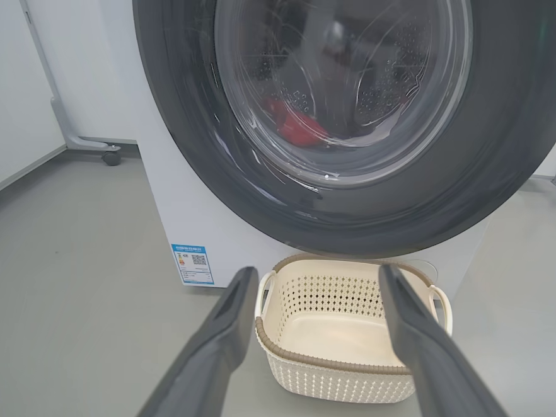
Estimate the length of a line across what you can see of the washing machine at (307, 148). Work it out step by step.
True size ≈ 51.3 cm
Endpoints: (139, 148), (551, 148)
Size in pixels = 551 - 139 = 412 px
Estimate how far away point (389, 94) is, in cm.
43.9
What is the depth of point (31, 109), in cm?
87.9
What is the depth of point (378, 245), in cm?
39.5
